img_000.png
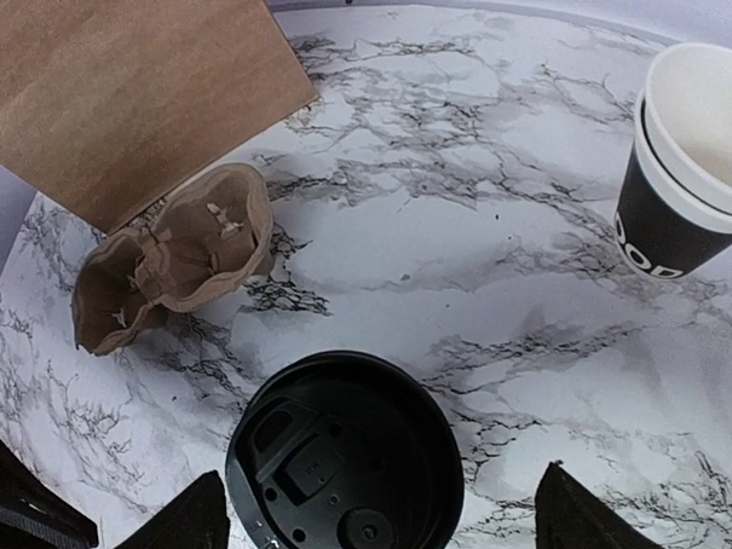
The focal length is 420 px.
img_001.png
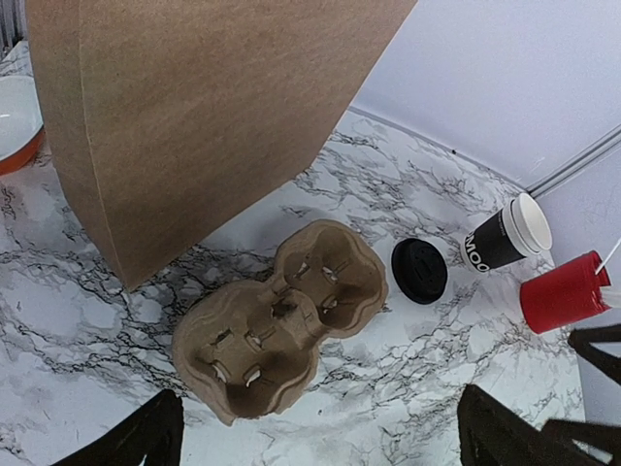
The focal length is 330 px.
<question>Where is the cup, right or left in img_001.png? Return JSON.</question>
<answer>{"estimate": "right"}</answer>
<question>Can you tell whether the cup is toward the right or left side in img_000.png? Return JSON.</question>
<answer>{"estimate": "right"}</answer>
